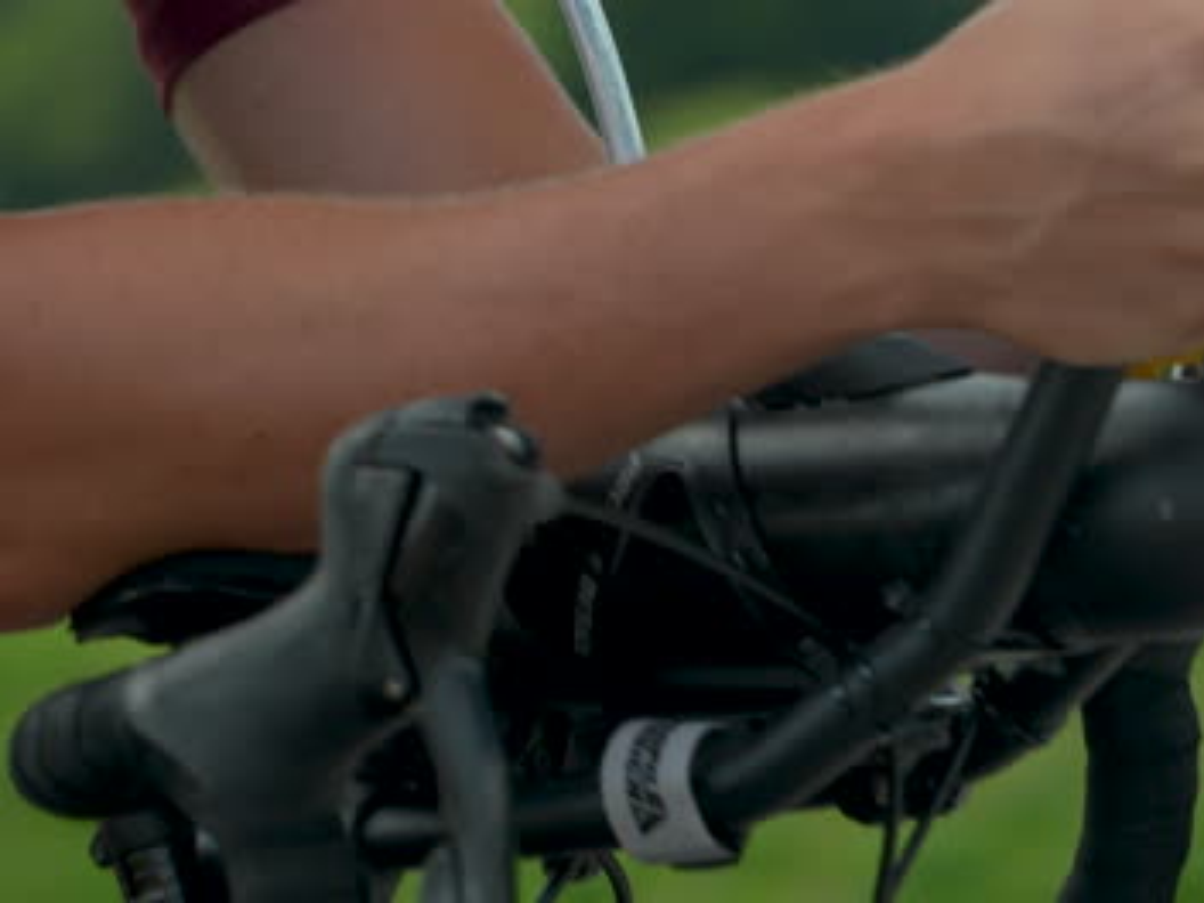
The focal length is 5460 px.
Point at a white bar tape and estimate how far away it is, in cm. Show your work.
Pixel: (658, 791)
Edge pixels: (641, 720), (678, 863)
Span in the image = sqrt((678 - 641)^2 + (863 - 720)^2) = 148 px
Actual span: about 3.6 cm
Distance = focal length * actual span / span in the image = 5460 * 3.6 / 148 = 132.8 cm
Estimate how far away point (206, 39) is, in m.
1.633
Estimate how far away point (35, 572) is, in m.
1.343
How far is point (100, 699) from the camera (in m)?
1.242
